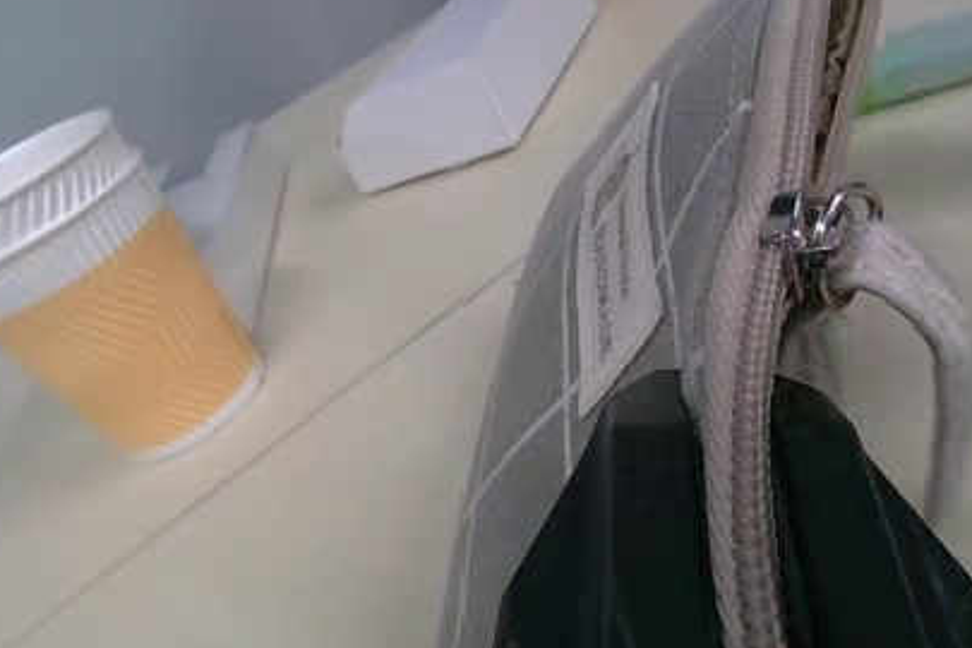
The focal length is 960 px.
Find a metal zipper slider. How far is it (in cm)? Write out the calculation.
Pixel: (812, 219)
Endpoints: (789, 293), (835, 187)
Size in the image = √((835 - 789)² + (293 - 187)²) = 116 px
True size ≈ 1.1 cm
Distance from the camera = focal length · true size / size in the image = 960 · 1.1 / 116 = 9.1 cm
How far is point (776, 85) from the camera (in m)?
0.102
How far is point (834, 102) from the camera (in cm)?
10.9
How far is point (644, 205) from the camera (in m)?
0.141
